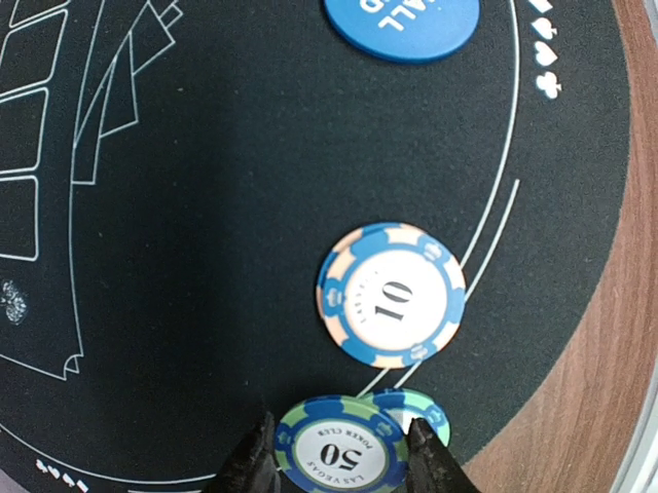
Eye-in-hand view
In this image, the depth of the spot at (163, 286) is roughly 10.0 centimeters.
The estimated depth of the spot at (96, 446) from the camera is 11.1 centimeters.
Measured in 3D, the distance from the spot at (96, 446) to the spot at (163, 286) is 9.2 centimeters.
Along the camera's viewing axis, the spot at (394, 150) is 9.3 centimeters out.
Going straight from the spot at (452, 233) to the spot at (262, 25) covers 8.6 centimeters.
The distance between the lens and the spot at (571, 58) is 8.7 centimeters.
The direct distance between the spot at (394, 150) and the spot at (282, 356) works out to 6.9 centimeters.
